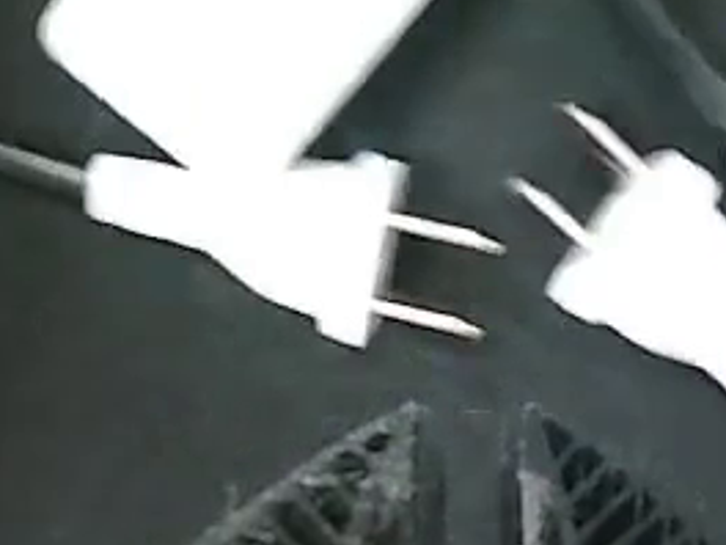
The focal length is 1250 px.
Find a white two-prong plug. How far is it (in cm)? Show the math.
Pixel: (655, 273)
Edge pixels: (642, 345), (719, 212)
Size in pixels = sqrt((719 - 642)^2 + (345 - 212)^2) = 154 px
Physical size ≈ 2.0 cm
Distance from the camera = focal length * physical size / size in pixels = 1250 * 2.0 / 154 = 16.2 cm
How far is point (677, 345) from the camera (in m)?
0.165
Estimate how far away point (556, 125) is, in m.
0.167
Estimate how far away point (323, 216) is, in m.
0.162
